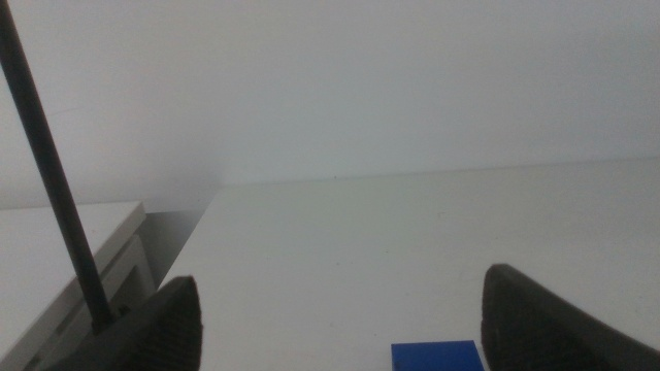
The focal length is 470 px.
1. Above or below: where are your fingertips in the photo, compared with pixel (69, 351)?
above
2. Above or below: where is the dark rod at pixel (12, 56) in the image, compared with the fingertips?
above
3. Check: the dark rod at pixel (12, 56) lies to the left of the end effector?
yes
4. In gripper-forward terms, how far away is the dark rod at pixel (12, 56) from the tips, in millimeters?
272
